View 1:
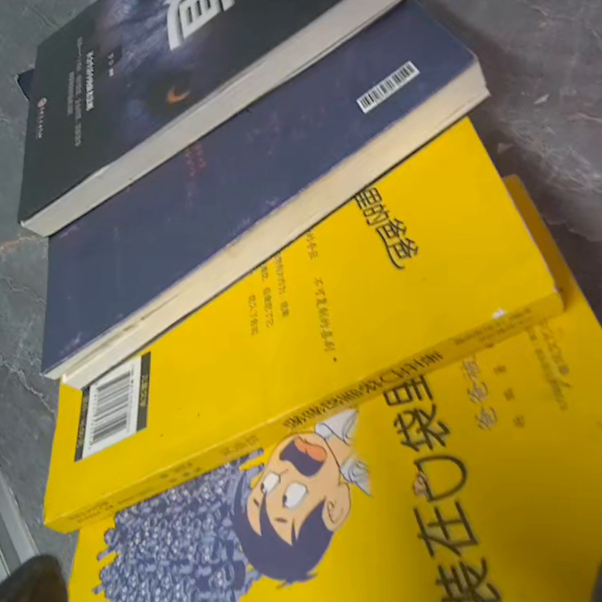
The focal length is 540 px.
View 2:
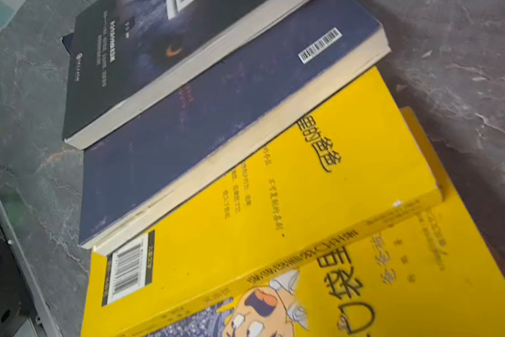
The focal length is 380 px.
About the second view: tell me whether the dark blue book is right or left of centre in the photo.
left

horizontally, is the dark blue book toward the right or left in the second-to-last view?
left

